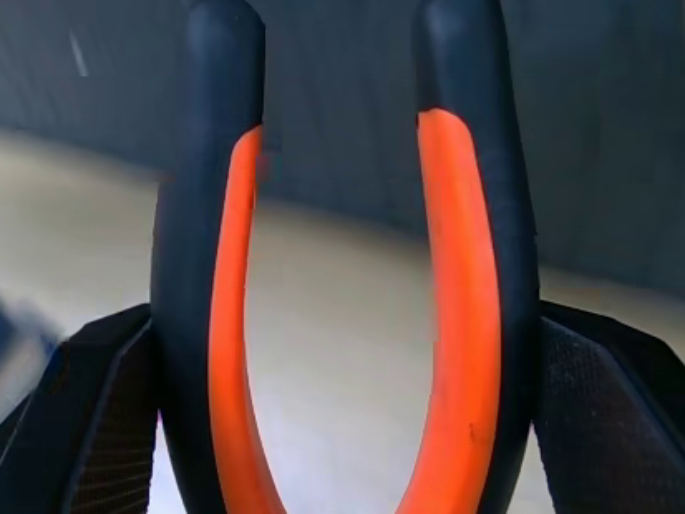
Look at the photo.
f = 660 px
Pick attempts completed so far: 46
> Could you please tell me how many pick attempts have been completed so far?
So far, 46 pick attempts have been completed.
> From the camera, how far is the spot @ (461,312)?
88 mm
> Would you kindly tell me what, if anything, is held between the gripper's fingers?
Nothing, it's empty.
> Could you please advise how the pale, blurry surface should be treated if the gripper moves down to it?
Approach slowly and touch lightly.
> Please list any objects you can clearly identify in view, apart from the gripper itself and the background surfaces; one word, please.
None
